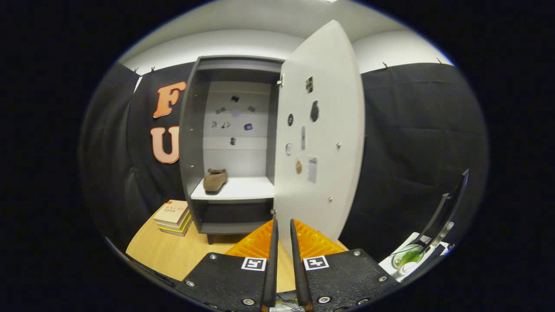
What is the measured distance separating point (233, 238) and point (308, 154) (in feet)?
1.921

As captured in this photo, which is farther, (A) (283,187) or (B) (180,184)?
(B) (180,184)

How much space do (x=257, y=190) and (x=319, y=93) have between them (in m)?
0.445

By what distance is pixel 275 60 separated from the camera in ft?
1.615

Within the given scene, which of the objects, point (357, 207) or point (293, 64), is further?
point (357, 207)

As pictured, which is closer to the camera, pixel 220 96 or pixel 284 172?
pixel 284 172

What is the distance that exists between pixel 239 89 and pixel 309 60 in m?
0.512

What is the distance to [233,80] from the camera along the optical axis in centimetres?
62.4

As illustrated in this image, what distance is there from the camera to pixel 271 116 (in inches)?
26.94

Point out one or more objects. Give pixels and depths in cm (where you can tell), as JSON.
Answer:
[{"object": "shoe cabinet", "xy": [193, 143], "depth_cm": 49.4}, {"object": "table", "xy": [173, 255]}]

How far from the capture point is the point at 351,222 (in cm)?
109.7

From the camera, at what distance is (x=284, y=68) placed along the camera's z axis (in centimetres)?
44.2

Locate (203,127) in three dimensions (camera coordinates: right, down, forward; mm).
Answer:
(-398, -199, 626)

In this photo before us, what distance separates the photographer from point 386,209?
81.8cm

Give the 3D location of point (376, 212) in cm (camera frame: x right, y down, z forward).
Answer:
(77.3, 47.0, 89.4)

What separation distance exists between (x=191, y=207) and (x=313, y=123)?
20.37 inches

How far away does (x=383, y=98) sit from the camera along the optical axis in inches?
30.52

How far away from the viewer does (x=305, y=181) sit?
33.2 cm
